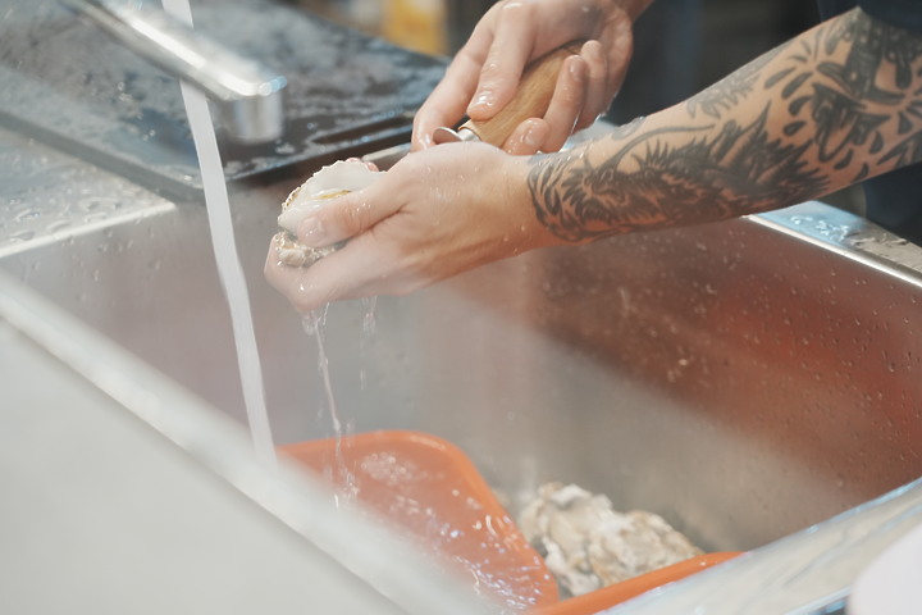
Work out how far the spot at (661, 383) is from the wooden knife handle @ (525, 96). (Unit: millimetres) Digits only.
206
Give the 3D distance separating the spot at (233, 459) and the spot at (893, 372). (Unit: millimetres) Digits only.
426
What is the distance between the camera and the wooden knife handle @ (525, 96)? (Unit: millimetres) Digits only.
930
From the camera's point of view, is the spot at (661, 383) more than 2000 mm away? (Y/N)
N
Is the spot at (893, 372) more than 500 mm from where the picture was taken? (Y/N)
Y
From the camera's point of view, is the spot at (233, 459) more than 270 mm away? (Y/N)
Y
